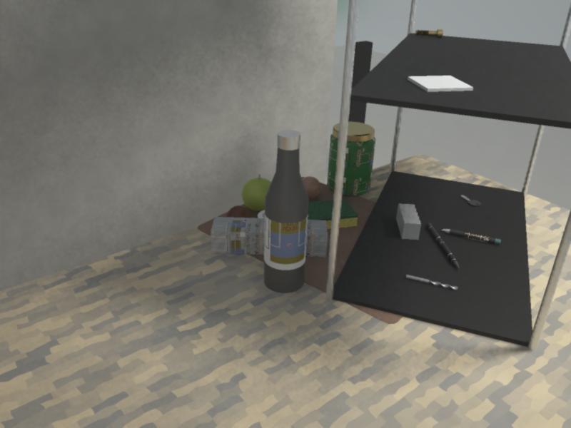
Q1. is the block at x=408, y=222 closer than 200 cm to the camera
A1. yes

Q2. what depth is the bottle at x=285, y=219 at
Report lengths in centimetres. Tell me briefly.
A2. Roughly 71.5 cm from the viewpoint.

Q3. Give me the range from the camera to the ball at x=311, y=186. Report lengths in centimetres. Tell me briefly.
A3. 102.2 cm.

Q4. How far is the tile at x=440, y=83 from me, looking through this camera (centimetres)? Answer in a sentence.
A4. I'd say 66.7 cm.

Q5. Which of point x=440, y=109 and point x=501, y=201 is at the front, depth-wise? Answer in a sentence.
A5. Point x=440, y=109 is the nearer one.

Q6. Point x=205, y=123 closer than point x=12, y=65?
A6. no

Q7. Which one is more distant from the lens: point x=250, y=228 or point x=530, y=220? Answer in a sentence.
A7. Point x=530, y=220, it's more distant.

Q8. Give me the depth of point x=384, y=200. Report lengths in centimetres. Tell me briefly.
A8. 103.7 cm or so.

